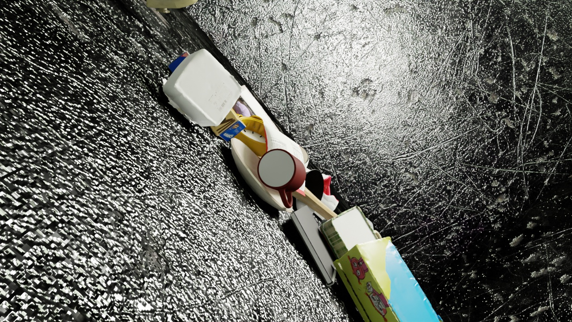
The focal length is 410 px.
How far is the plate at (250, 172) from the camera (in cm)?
82.0
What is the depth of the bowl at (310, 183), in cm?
105.4
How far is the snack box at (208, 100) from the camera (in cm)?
87.7
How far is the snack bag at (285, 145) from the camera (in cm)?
90.2
